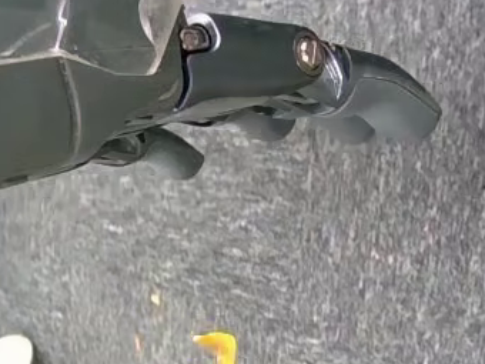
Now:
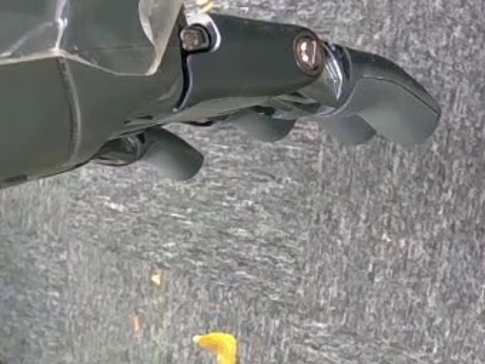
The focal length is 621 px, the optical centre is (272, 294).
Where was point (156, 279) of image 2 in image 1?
[155, 299]
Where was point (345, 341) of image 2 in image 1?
[339, 357]
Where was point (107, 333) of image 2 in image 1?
[110, 352]
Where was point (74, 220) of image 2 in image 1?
[76, 243]
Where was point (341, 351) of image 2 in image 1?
out of view
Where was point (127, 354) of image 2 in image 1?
out of view
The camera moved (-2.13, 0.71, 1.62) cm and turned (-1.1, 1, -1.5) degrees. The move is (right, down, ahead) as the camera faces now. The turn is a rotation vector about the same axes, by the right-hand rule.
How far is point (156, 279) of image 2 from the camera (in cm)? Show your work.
Same point in image 1: (155, 299)
Lens distortion: small
Corrected for the turn = (155, 299) rotated by (1.1, -1, 1.5) degrees = (144, 284)
Shift in x = 144 - 156 = -12 px
Pixels from centre = 144 - 272 = -128 px
Depth = (focal length · move right - pixels from centre · move ahead) / shift = (621 · (-2.13) - (-128) · 1.62) / (-12) = (-1322.73 - (-207.36)) / (-12) = -1115.37 / (-12) = 92.9 cm
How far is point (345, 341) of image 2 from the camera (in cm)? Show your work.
Same point in image 1: (339, 357)
Lens distortion: small
Corrected for the turn = (339, 357) rotated by (1.1, -1, 1.5) degrees = (326, 346)
Shift in x = 326 - 345 = -19 px
Pixels from centre = 326 - 272 = 54 px
Depth = (focal length · move right - pixels from centre · move ahead) / shift = (621 · (-2.13) - 54 · 1.62) / (-19) = (-1322.73 - 87.48) / (-19) = -1410.21 / (-19) = 74.2 cm
